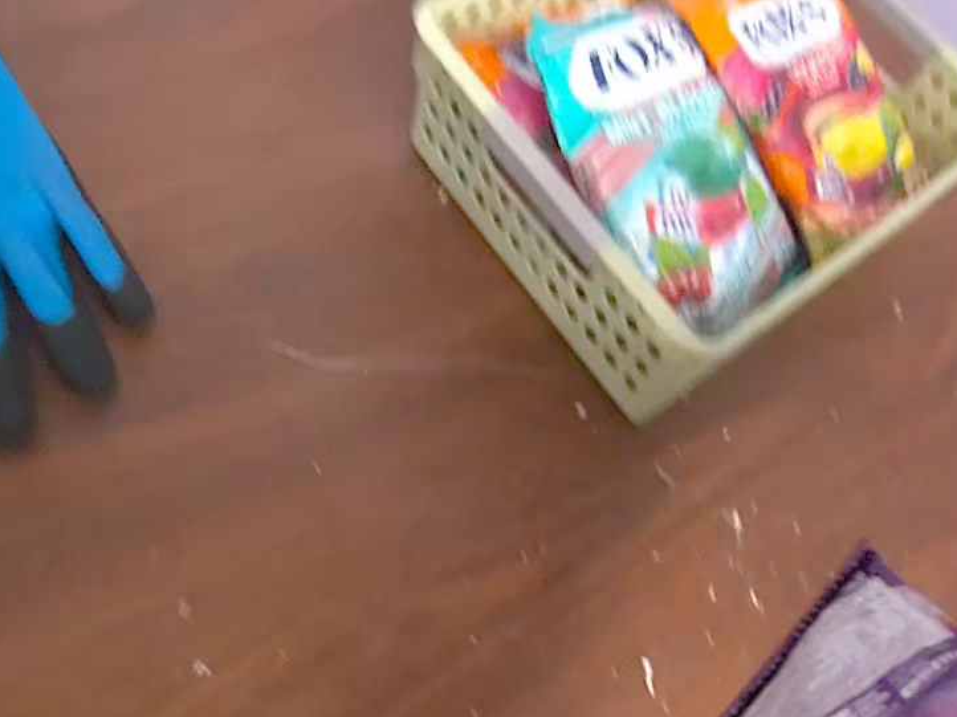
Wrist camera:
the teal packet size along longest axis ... 156 millimeters
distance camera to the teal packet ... 421 millimeters
